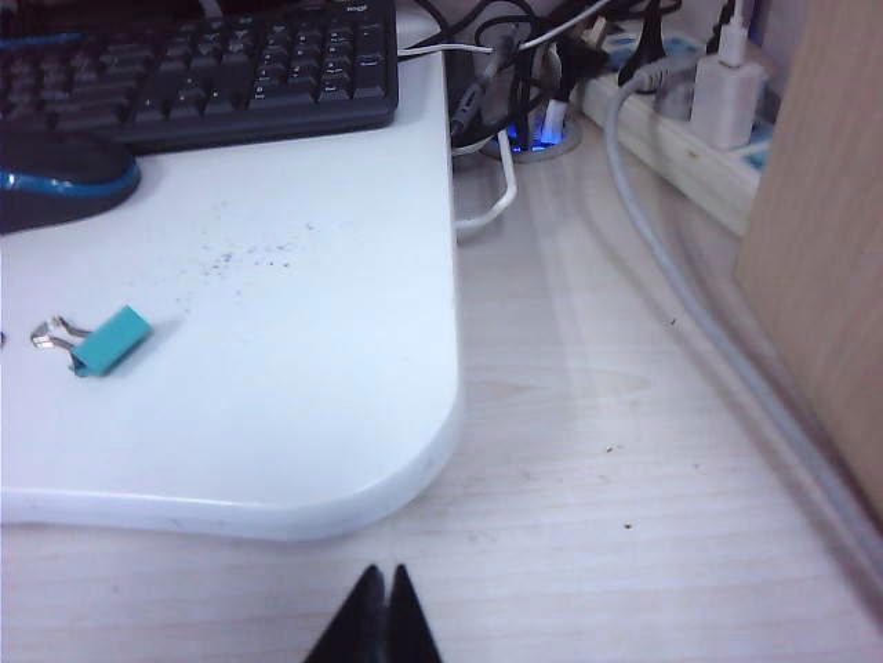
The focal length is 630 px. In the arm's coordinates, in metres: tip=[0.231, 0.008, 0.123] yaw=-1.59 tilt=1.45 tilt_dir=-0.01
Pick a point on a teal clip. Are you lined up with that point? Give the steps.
Teal clip: at (115, 339)
Going straight down, the gripper lands: below the image
Gap right in the image ≈ -0.115 m
Gap up in the image ≈ 0.117 m
Image right, in the arm's axes = (cos(yaw), sin(yaw)) = (cos(-1.59), sin(-1.59)) = (-0.019, -1.000)
Image up, in the arm's axes = (-sin(yaw), cos(yaw)) = (1.000, -0.019)
Move = gap right · image right + gap up · image up = -0.115 · (-0.019, -1.000) + 0.117 · (1.000, -0.019) = (0.119, 0.113) m
New position = tip + move = (0.231, 0.008) + (0.119, 0.113) = (0.350, 0.121) m
Length of the move = √(0.119² + 0.113²) = 0.164 m
Lined up (within 0.02 m)? 0.164 ≥ 0.02, so no
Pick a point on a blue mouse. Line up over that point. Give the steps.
Blue mouse: at (60, 178)
Going straight down, the gripper lands: below the image
Gap right in the image ≈ -0.180 m
Gap up in the image ≈ 0.218 m
Image right, in the arm's axes = (cos(yaw), sin(yaw)) = (cos(-1.59), sin(-1.59)) = (-0.019, -1.000)
Image up, in the arm's axes = (-sin(yaw), cos(yaw)) = (1.000, -0.019)
Move = gap right · image right + gap up · image up = -0.180 · (-0.019, -1.000) + 0.218 · (1.000, -0.019) = (0.221, 0.176) m
New position = tip + move = (0.231, 0.008) + (0.221, 0.176) = (0.452, 0.184) m
Length of the move = √(0.221² + 0.176²) = 0.283 m
Lined up before the move (within 0.02 m)? 0.283 ≥ 0.02, so no
